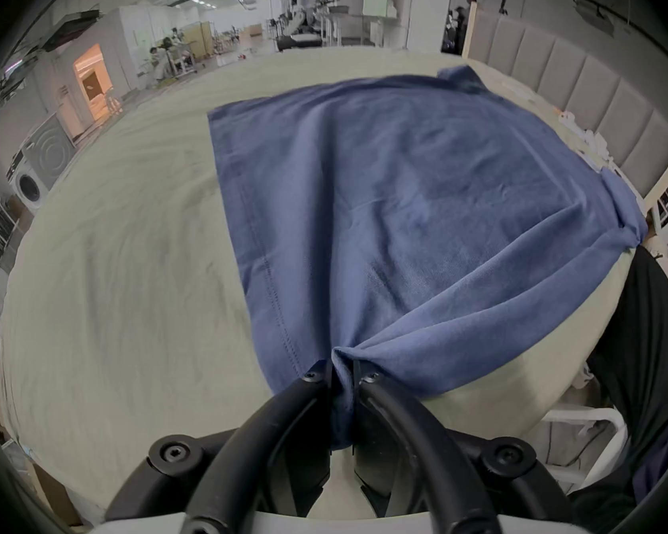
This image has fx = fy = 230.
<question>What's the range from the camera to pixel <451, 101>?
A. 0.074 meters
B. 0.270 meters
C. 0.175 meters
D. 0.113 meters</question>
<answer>B</answer>
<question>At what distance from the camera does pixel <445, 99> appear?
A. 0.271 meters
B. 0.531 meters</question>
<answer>A</answer>
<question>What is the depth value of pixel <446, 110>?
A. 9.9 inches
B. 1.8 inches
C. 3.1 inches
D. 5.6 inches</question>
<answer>A</answer>
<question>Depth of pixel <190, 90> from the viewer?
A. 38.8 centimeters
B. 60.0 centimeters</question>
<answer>A</answer>
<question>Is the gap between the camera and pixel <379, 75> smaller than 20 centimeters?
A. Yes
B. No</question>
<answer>B</answer>
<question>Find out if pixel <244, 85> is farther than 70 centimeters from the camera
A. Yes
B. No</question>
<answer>B</answer>
